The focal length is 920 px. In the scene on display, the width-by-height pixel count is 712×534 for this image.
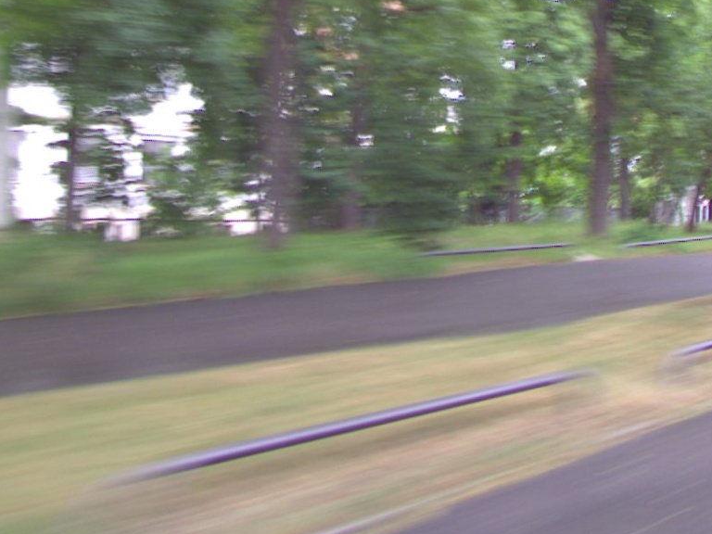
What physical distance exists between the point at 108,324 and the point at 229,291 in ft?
7.08

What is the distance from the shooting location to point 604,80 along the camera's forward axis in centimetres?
1789

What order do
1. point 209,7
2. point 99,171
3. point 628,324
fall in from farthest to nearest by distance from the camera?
point 99,171 > point 209,7 > point 628,324

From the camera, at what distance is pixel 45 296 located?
8630mm

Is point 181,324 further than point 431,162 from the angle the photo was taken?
No

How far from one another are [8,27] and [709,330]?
25.8ft

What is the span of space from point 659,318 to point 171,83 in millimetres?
9146

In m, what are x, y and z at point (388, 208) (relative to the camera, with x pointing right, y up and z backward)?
(0.49, 0.84, -13.58)

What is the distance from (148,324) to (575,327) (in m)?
3.57

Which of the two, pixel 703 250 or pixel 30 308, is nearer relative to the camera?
pixel 30 308

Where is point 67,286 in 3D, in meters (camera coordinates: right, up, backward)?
(-2.78, -0.18, -8.84)

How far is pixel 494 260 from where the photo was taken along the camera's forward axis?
1307 cm

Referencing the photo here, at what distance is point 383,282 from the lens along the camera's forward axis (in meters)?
10.7

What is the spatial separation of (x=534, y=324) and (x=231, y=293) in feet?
10.8

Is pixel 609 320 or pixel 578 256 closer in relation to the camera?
pixel 609 320

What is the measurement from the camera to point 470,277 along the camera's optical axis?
11352mm

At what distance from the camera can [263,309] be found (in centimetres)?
870

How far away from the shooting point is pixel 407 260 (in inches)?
471

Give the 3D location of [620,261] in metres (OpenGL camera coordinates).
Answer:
(3.89, 0.08, -13.68)

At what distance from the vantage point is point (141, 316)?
8245 mm

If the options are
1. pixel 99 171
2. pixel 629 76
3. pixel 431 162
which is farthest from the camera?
pixel 99 171

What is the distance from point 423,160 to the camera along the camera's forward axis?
1313 centimetres

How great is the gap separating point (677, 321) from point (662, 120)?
11728 mm
